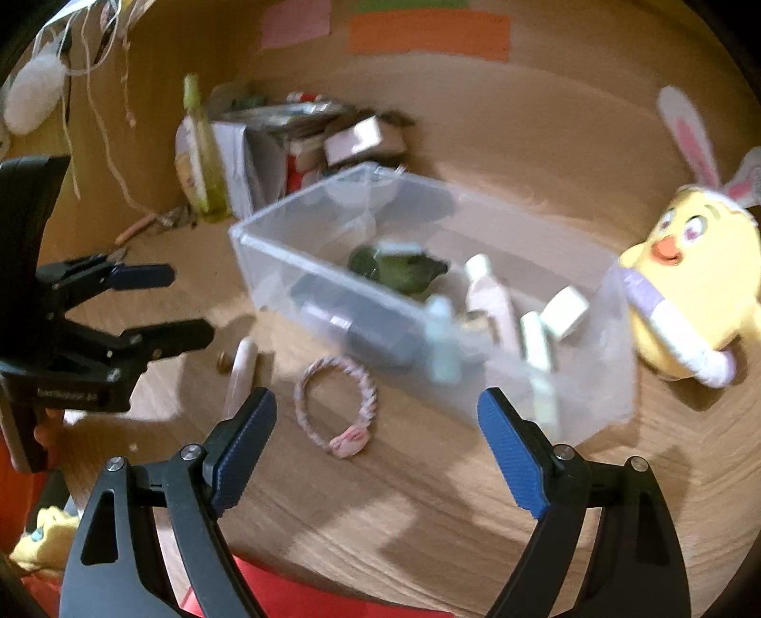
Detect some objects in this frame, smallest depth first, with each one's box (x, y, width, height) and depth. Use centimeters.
- braided bracelet: [294, 357, 83, 102], 14.8 cm
- clear plastic bin: [231, 164, 403, 281], 16.1 cm
- white tube: [224, 337, 34, 82], 17.0 cm
- white tube: [520, 311, 39, 131], 18.7 cm
- dark green bottle: [348, 243, 101, 52], 20.5 cm
- white box: [325, 116, 81, 50], 27.7 cm
- white box: [176, 117, 111, 103], 28.7 cm
- yellow liquid bottle: [184, 75, 47, 148], 34.3 cm

